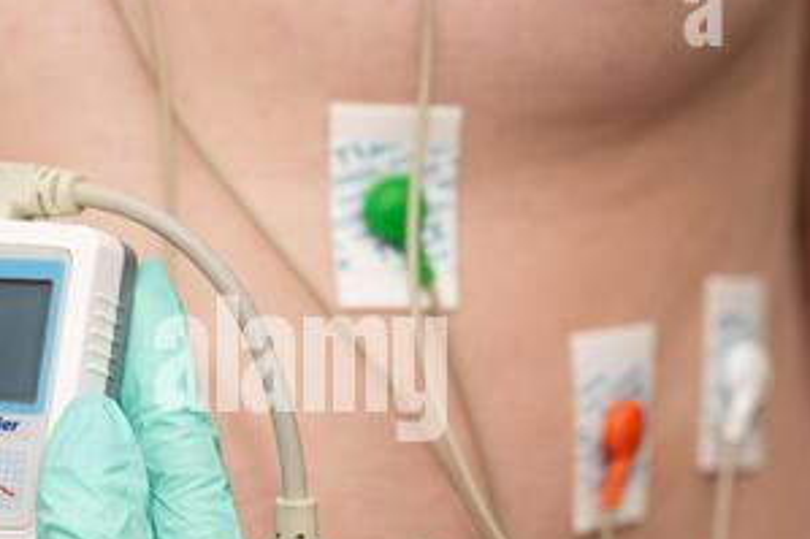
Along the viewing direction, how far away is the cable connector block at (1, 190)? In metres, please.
0.453 m
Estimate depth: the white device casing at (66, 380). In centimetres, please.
44.0 cm
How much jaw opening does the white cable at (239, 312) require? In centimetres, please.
0.5 cm
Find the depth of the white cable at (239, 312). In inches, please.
17.6 in
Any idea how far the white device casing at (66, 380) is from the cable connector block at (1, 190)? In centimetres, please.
5.2 cm
